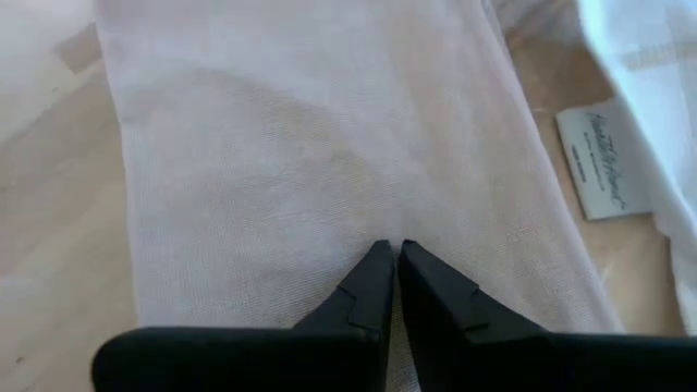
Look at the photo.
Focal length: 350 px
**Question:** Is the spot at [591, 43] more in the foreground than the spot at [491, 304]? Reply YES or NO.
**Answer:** NO

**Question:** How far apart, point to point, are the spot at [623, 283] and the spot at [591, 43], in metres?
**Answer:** 0.08 metres

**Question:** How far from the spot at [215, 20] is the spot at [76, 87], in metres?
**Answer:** 0.05 metres

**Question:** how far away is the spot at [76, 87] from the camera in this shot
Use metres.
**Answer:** 0.12 metres

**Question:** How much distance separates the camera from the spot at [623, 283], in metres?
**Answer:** 0.11 metres

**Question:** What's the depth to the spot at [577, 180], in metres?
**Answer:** 0.12 metres

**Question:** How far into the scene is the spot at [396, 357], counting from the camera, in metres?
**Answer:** 0.10 metres

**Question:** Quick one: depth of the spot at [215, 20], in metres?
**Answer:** 0.12 metres

